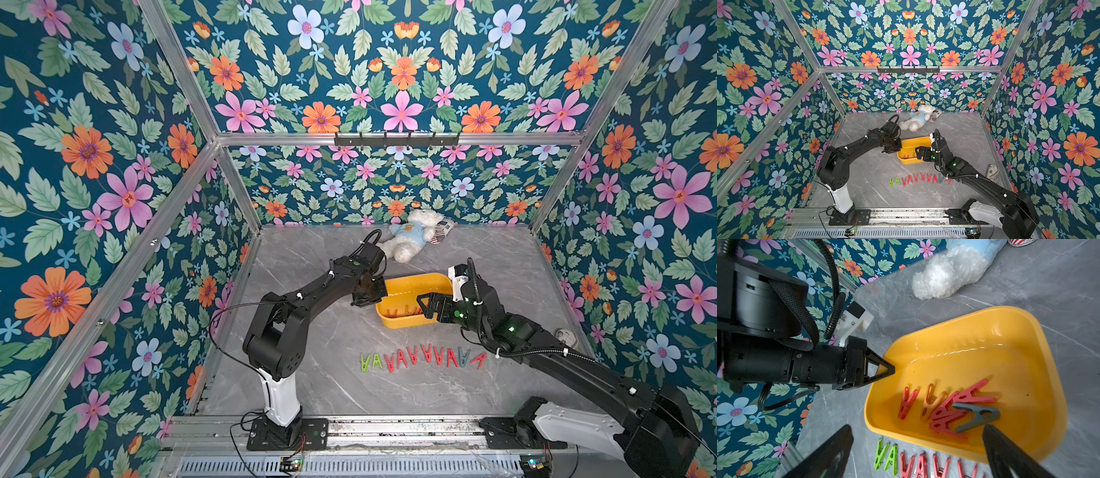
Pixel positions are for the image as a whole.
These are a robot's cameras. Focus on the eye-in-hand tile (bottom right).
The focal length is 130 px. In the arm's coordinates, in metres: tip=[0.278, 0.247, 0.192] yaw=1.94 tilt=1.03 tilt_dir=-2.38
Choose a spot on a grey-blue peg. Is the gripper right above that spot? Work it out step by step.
Grey-blue peg: pixel (978, 415)
Where the gripper would land: (966, 429)
Gap right in the image ≈ 0.020 m
Gap up in the image ≈ 0.019 m
Image right, in the arm's axes = (cos(yaw), sin(yaw)) = (cos(1.94), sin(1.94)) = (-0.361, 0.933)
Image up, in the arm's axes = (-sin(yaw), cos(yaw)) = (-0.933, -0.361)
Move = gap right * image right + gap up * image up = 0.020 * (-0.361, 0.933) + 0.019 * (-0.933, -0.361) = (-0.025, 0.012) m
New position = tip + move = (0.278, 0.247) + (-0.025, 0.012) = (0.253, 0.259) m
Length of the move = sqrt((-0.025)^2 + 0.012^2) = 0.028 m
Lined up (within 0.02 m)? 0.028 >= 0.02, so no
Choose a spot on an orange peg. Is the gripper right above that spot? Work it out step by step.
Orange peg: pixel (930, 402)
Where the gripper would land: (966, 429)
Gap right in the image ≈ -0.065 m
Gap up in the image ≈ 0.043 m
Image right, in the arm's axes = (cos(yaw), sin(yaw)) = (cos(1.94), sin(1.94)) = (-0.361, 0.933)
Image up, in the arm's axes = (-sin(yaw), cos(yaw)) = (-0.933, -0.361)
Move = gap right * image right + gap up * image up = -0.065 * (-0.361, 0.933) + 0.043 * (-0.933, -0.361) = (-0.017, -0.076) m
New position = tip + move = (0.278, 0.247) + (-0.017, -0.076) = (0.261, 0.171) m
Length of the move = sqrt((-0.017)^2 + (-0.076)^2) = 0.078 m
Lined up (within 0.02 m)? 0.078 >= 0.02, so no
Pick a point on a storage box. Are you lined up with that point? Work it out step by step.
Storage box: pixel (975, 367)
Where the gripper would land: (966, 429)
Gap right in the image ≈ 0.029 m
Gap up in the image ≈ 0.094 m
Image right, in the arm's axes = (cos(yaw), sin(yaw)) = (cos(1.94), sin(1.94)) = (-0.361, 0.933)
Image up, in the arm's axes = (-sin(yaw), cos(yaw)) = (-0.933, -0.361)
Move = gap right * image right + gap up * image up = 0.029 * (-0.361, 0.933) + 0.094 * (-0.933, -0.361) = (-0.098, -0.007) m
New position = tip + move = (0.278, 0.247) + (-0.098, -0.007) = (0.180, 0.240) m
Length of the move = sqrt((-0.098)^2 + (-0.007)^2) = 0.098 m
Lined up (within 0.02 m)? 0.098 >= 0.02, so no
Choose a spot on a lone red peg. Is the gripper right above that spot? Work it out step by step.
Lone red peg: pixel (907, 404)
Where the gripper would land: (966, 429)
Gap right in the image ≈ -0.115 m
Gap up in the image ≈ 0.041 m
Image right, in the arm's axes = (cos(yaw), sin(yaw)) = (cos(1.94), sin(1.94)) = (-0.361, 0.933)
Image up, in the arm's axes = (-sin(yaw), cos(yaw)) = (-0.933, -0.361)
Move = gap right * image right + gap up * image up = -0.115 * (-0.361, 0.933) + 0.041 * (-0.933, -0.361) = (0.003, -0.122) m
New position = tip + move = (0.278, 0.247) + (0.003, -0.122) = (0.281, 0.125) m
Length of the move = sqrt(0.003^2 + (-0.122)^2) = 0.122 m
Lined up (within 0.02 m)? 0.122 >= 0.02, so no
